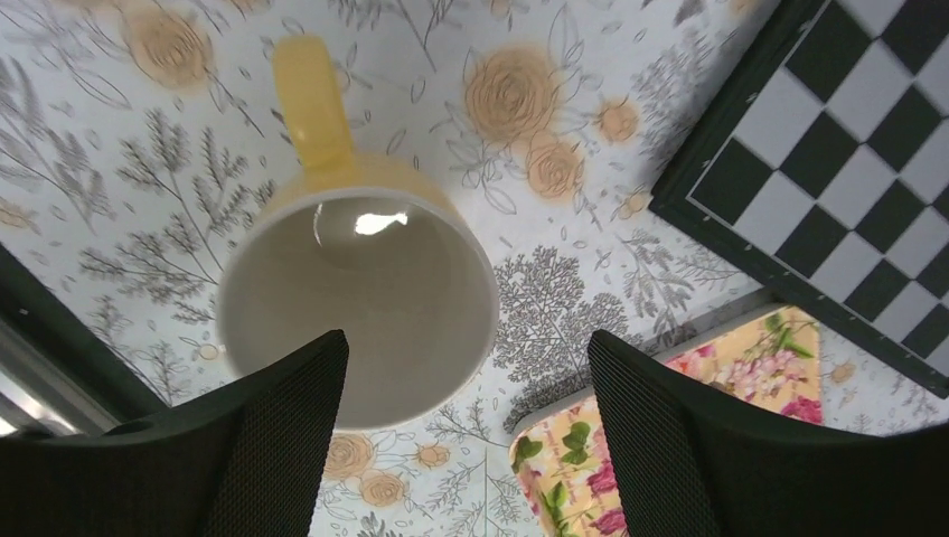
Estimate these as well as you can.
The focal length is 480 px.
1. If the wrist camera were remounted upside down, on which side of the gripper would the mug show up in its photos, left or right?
right
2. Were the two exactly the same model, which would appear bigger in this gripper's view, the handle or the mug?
the handle
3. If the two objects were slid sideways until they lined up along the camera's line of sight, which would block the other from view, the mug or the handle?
the handle
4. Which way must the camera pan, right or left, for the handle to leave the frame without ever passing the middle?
right
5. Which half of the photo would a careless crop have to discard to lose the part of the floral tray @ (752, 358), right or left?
right
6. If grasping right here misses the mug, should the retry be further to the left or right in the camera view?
left
